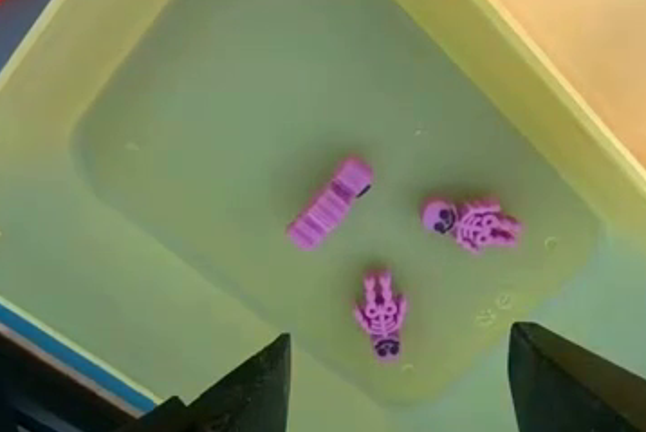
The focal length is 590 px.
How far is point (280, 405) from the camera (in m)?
0.09
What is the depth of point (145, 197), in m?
0.20
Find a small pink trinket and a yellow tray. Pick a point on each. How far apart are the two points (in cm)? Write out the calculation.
Small pink trinket: at (381, 315), depth ≈ 20.9 cm
Yellow tray: at (248, 47), depth ≈ 18.2 cm
Difference in the image plane ≈ 9.7 cm
Depth difference = 20.9 − 18.2 = 2.7 cm
Straight-line distance = √(difference in the image plane² + depth difference²) = √(9.7² + 2.7²) = 10.1 cm
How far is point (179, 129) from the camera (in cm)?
19.2
